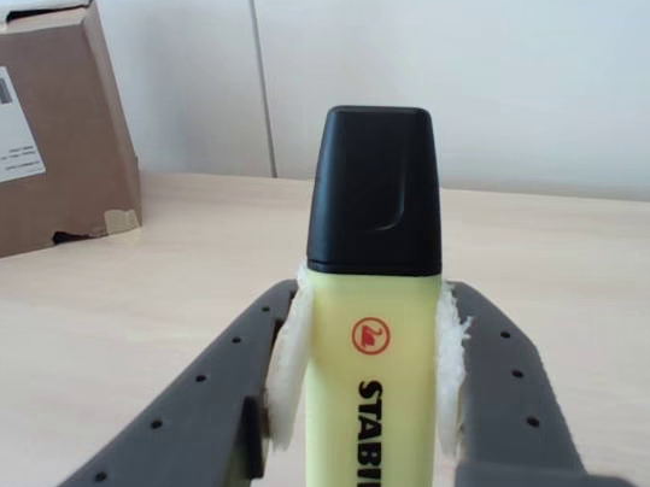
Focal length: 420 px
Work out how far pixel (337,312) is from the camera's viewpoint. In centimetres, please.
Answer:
It's roughly 10.8 centimetres from the lens.
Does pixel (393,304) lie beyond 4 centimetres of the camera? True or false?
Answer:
True.
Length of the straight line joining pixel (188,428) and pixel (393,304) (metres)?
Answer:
Somewhere around 0.057 metres.
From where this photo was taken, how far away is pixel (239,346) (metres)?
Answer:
It's about 0.092 metres away.
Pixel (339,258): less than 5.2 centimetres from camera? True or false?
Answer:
False.
